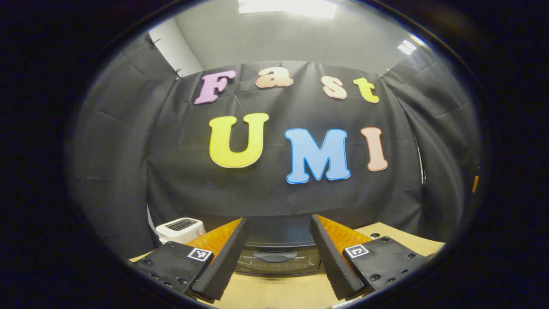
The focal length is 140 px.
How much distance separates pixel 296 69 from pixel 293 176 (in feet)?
2.834

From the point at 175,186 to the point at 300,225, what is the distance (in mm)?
743

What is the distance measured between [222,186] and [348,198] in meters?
0.681

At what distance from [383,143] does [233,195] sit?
101.7 cm

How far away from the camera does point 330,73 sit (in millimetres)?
809

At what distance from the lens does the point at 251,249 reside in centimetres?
29.5

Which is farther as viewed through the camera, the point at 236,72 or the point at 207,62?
the point at 207,62

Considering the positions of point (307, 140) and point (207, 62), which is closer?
point (307, 140)

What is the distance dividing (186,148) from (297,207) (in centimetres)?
72.5

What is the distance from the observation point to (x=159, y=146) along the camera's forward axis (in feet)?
2.219

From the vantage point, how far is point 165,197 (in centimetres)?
62.4

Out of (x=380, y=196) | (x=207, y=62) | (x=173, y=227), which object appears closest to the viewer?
(x=173, y=227)

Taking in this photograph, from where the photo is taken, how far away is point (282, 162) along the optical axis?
68.8cm

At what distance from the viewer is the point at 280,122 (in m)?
0.734

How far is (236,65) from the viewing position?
0.840 meters

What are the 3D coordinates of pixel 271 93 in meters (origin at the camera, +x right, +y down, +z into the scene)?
(-0.022, -0.454, 0.773)

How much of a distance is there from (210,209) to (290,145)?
583 millimetres

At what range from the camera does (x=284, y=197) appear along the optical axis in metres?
0.657

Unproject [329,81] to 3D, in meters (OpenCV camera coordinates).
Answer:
(0.394, -0.624, 0.793)

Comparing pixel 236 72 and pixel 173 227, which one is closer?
pixel 173 227

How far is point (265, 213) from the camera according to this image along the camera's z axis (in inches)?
25.22

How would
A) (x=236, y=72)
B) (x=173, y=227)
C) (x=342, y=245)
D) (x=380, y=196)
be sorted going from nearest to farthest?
(x=342, y=245) → (x=173, y=227) → (x=380, y=196) → (x=236, y=72)

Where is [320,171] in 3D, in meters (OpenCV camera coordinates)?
(0.237, 0.082, 0.678)
